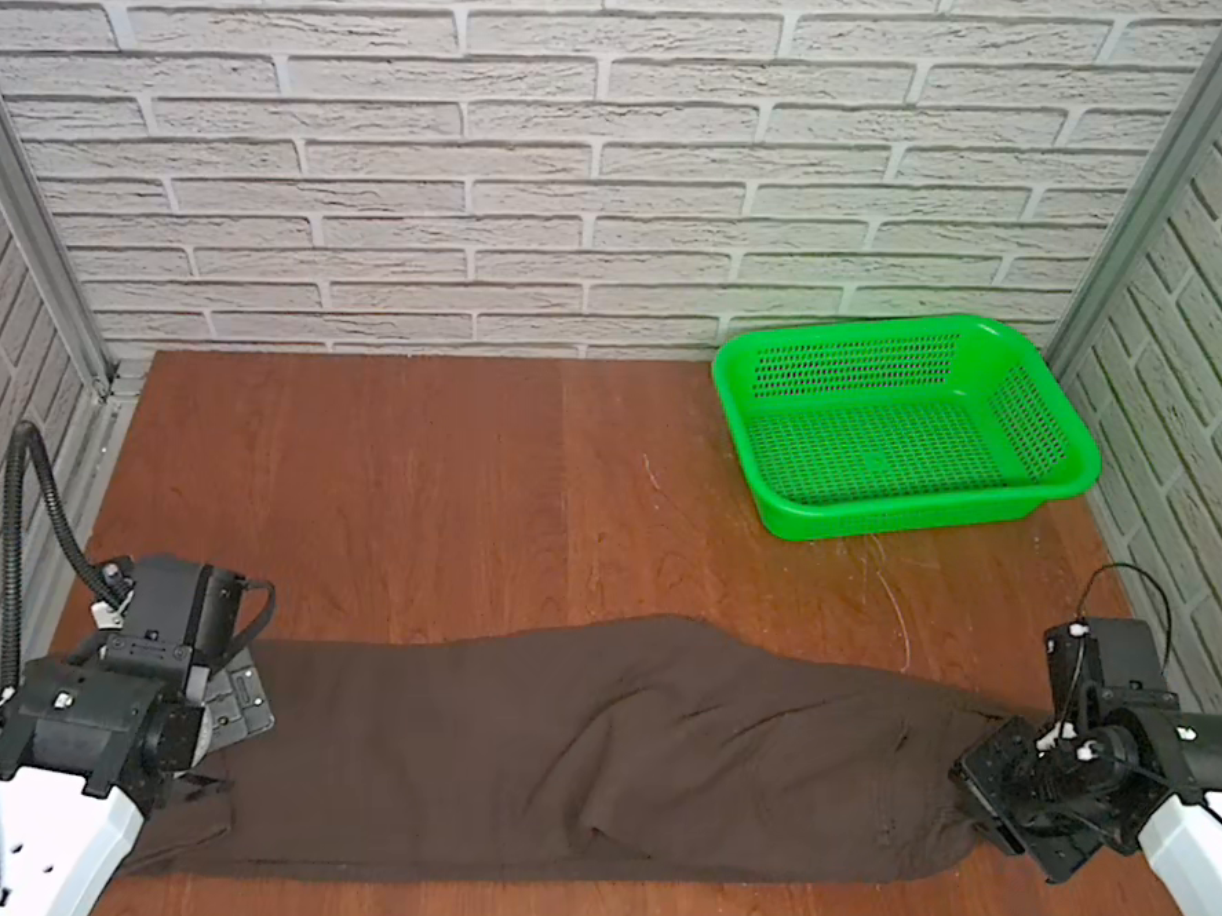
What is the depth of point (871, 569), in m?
1.071
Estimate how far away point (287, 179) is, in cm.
108.4
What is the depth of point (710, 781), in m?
0.875
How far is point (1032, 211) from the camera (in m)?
1.124
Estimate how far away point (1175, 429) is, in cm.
105.6
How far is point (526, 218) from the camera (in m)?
1.124
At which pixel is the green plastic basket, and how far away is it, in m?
(887, 423), 1.199 m
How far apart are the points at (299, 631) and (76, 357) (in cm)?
49.4
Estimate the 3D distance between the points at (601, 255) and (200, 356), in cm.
52.7
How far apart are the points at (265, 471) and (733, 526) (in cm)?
53.2
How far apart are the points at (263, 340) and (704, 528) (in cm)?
59.5
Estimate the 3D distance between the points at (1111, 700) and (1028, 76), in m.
0.666
